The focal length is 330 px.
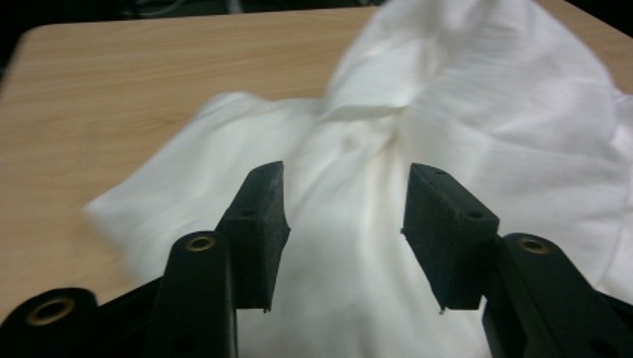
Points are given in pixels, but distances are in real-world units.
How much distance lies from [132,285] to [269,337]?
0.090 meters

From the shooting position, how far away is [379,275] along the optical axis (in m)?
0.212

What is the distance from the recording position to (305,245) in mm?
223

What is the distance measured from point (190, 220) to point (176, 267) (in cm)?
17.8

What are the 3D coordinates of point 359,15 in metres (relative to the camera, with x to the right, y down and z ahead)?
(0.059, -0.228, 0.449)

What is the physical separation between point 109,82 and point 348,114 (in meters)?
0.237

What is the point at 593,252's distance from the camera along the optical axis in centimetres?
22.9

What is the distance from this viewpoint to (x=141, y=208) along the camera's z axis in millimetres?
231

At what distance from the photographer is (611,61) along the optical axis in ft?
1.382

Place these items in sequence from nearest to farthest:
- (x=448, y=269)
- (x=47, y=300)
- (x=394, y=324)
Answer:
1. (x=47, y=300)
2. (x=448, y=269)
3. (x=394, y=324)

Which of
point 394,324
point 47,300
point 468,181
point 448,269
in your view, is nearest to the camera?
point 47,300

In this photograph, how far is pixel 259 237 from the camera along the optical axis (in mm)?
75

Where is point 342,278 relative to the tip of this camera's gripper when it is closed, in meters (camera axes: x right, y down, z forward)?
(0.007, 0.057, 0.096)

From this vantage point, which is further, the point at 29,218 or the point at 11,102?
the point at 11,102

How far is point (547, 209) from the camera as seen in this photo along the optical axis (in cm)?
25.2

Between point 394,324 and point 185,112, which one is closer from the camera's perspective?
point 394,324

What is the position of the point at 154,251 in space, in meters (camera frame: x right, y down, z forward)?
(-0.107, 0.047, 0.212)

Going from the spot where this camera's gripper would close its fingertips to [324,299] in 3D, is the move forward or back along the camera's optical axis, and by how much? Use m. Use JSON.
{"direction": "forward", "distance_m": 0.088}

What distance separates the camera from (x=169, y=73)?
334 millimetres

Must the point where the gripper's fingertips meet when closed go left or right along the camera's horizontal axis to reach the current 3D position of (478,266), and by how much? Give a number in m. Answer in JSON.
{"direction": "right", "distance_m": 0.029}

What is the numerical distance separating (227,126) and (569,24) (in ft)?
1.747

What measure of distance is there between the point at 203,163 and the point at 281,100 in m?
0.103

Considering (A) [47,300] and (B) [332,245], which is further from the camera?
(B) [332,245]

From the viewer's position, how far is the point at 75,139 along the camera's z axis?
0.267m

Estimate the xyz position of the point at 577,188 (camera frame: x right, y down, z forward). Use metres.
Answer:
(0.215, 0.008, 0.266)

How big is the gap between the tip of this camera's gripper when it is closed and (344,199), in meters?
0.136

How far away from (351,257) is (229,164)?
0.122 meters
